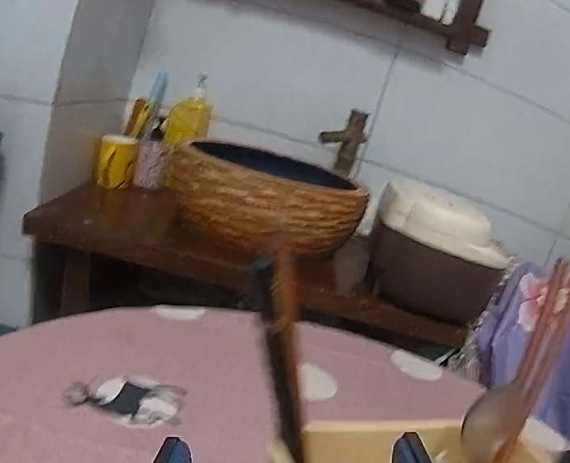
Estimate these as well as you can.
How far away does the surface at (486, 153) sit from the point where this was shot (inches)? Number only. 47.3
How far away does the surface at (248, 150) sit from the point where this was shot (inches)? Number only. 43.2
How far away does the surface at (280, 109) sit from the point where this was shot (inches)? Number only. 46.5
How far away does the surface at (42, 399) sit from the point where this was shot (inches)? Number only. 14.5
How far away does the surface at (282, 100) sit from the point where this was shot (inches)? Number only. 46.4
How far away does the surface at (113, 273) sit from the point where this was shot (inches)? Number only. 35.0
